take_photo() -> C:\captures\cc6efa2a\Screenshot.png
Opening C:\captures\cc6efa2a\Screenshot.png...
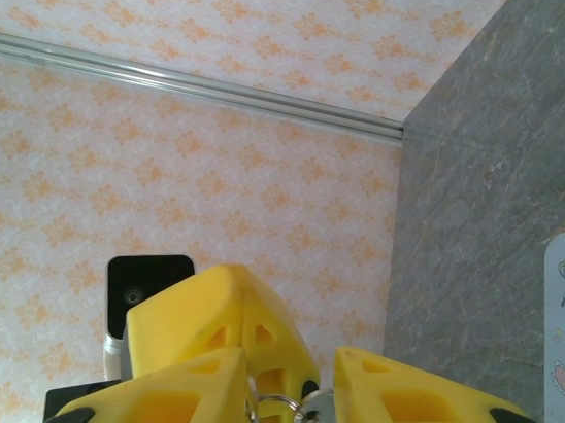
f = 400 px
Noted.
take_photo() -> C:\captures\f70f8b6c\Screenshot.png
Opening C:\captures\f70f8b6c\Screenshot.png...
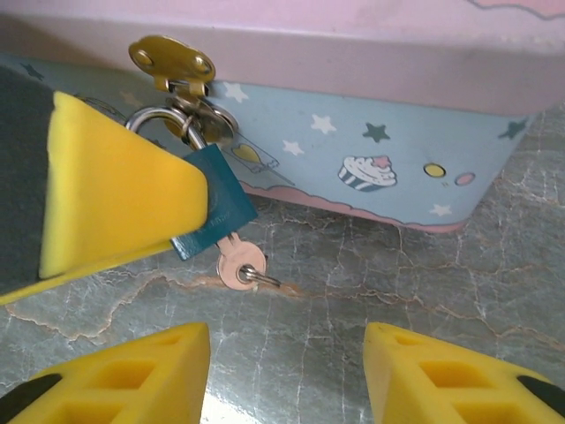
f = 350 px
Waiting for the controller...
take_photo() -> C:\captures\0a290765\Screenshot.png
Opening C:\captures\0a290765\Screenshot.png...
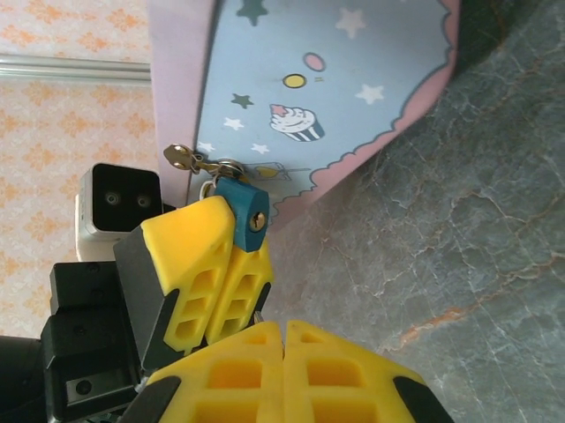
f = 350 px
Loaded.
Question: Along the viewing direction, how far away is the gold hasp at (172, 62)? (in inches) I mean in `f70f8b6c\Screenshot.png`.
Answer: 3.2 in

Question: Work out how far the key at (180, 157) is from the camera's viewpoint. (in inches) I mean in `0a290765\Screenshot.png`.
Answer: 5.6 in

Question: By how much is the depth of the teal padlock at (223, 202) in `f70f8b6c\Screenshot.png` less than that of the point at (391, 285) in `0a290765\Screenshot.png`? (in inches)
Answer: 4.0 in

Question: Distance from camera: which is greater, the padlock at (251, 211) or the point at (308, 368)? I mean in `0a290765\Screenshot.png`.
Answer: the padlock at (251, 211)

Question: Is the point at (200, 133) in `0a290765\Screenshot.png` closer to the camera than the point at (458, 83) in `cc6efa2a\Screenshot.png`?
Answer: yes

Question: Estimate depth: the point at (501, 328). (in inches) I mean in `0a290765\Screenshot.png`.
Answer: 5.2 in

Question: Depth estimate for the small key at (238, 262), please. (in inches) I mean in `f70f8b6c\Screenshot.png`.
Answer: 3.9 in

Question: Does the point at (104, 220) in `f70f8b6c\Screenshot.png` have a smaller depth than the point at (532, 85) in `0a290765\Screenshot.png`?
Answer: yes

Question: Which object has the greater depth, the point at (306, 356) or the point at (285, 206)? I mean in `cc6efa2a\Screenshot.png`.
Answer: the point at (285, 206)

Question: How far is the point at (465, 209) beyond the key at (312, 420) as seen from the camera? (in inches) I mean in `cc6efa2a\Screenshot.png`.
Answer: 14.5 in

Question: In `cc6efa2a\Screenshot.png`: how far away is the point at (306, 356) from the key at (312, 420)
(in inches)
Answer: 0.8 in

